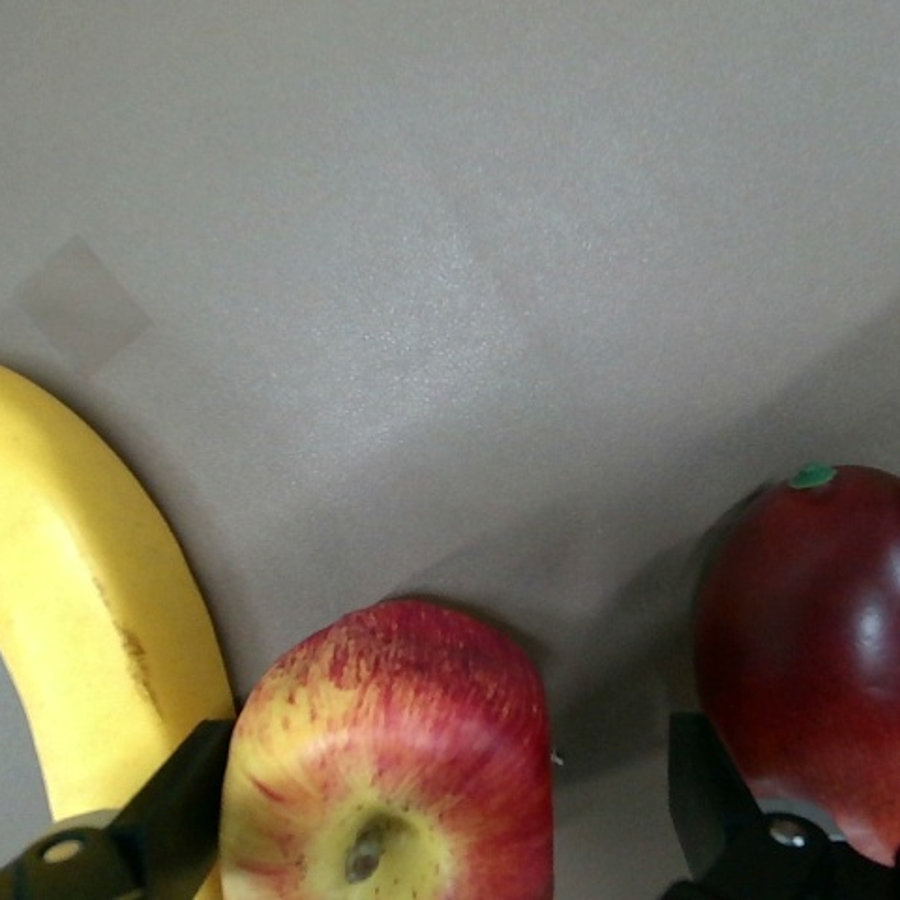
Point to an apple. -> 390,760
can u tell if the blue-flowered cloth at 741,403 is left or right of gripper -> Not in this picture.
